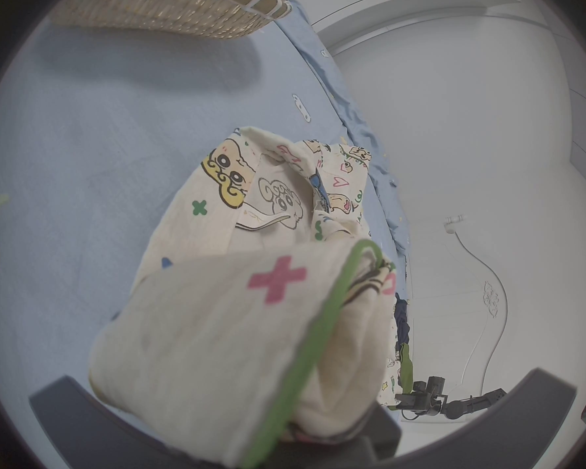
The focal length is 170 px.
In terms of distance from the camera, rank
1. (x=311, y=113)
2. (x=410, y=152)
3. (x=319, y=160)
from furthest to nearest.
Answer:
(x=410, y=152), (x=311, y=113), (x=319, y=160)

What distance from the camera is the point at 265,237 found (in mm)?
134

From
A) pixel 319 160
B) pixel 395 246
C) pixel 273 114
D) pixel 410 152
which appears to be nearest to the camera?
pixel 273 114

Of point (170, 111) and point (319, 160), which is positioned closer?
point (170, 111)

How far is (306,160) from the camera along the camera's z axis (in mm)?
159

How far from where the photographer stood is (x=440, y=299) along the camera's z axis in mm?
788

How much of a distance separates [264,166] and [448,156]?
1893 millimetres

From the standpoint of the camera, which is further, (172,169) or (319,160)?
(319,160)

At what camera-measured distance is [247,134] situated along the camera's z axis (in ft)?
0.450

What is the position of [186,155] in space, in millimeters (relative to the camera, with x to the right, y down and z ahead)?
(-63, -47, 87)

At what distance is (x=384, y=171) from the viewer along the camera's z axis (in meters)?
0.613

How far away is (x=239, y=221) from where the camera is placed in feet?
0.395

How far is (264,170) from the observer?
14.5cm

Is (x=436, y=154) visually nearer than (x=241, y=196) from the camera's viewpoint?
No

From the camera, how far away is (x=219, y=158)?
114 millimetres

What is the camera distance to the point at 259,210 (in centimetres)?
13.4

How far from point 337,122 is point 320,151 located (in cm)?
28.2

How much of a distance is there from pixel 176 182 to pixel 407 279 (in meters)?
1.323

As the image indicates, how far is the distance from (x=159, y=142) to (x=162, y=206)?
3.8cm

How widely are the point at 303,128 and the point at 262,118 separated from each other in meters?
0.091

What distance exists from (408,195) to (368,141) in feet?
4.837

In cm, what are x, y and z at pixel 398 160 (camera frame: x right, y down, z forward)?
(99.4, -71.2, 138.7)

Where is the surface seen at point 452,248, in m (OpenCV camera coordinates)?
(1.133, 0.091, 0.922)
